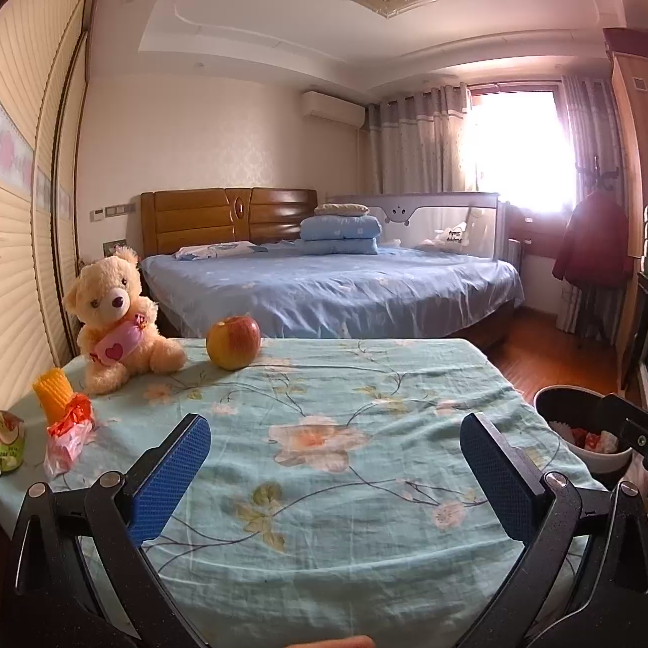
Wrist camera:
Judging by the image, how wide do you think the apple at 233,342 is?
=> 9.1 centimetres.
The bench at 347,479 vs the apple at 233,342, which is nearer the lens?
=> The bench.
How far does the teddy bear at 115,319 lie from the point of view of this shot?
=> 38.1 centimetres.
